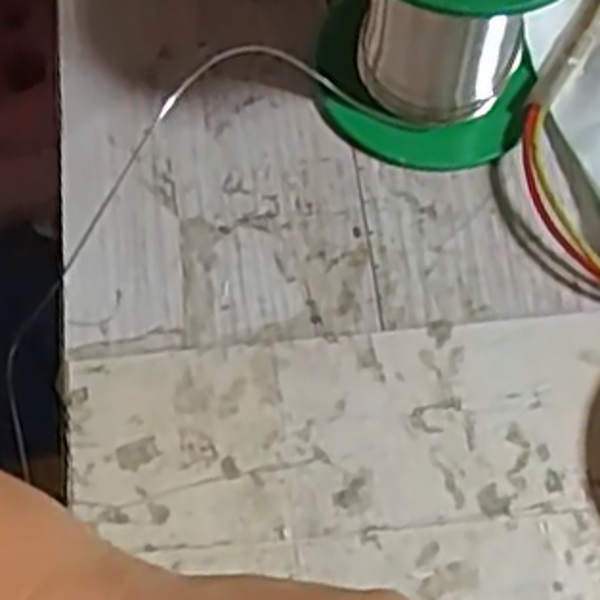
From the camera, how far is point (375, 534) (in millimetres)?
262

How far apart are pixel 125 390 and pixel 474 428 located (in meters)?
0.086

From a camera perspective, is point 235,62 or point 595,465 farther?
point 235,62

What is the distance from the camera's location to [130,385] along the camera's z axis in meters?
0.276

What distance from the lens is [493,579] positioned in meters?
0.258

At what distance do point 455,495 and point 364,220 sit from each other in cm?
7.7

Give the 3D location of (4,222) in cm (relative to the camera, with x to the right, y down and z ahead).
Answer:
(-19.2, -5.0, 72.1)

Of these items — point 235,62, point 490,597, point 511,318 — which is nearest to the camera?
point 490,597

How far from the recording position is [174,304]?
0.285 metres

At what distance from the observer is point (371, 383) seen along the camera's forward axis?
276 millimetres

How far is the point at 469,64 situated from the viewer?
28.8cm

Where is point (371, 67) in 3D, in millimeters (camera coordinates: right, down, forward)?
(20, -65, 310)

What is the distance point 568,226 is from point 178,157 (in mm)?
106

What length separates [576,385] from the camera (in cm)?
27.7

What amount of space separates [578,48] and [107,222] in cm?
14.0

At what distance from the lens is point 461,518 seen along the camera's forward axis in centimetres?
26.3

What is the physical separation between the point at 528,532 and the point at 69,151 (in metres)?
0.158

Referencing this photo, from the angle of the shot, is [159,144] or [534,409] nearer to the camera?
[534,409]

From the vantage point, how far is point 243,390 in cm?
27.6

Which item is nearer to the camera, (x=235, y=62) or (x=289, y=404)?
(x=289, y=404)

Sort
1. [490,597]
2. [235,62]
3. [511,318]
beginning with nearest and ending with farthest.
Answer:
[490,597] < [511,318] < [235,62]

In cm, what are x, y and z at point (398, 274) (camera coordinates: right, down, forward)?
(2.6, -0.7, 28.9)

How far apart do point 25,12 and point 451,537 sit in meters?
0.460
